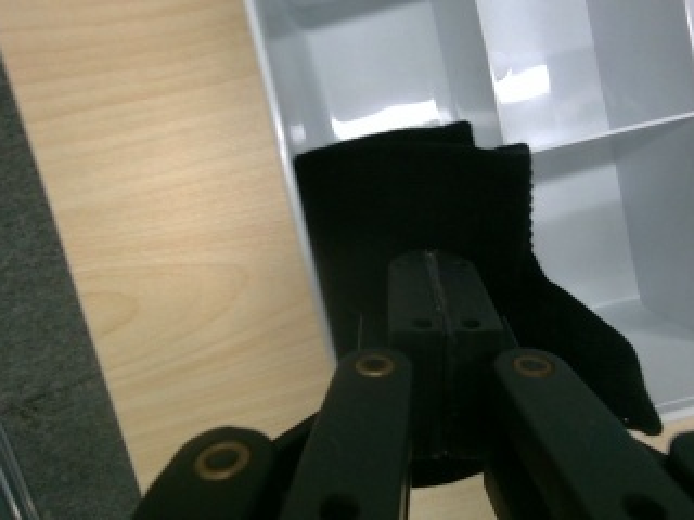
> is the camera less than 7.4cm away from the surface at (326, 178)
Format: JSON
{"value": false}
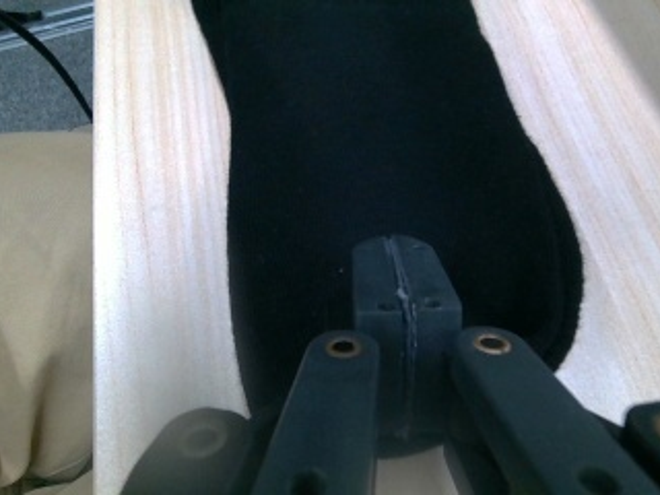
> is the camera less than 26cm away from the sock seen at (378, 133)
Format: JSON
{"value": true}
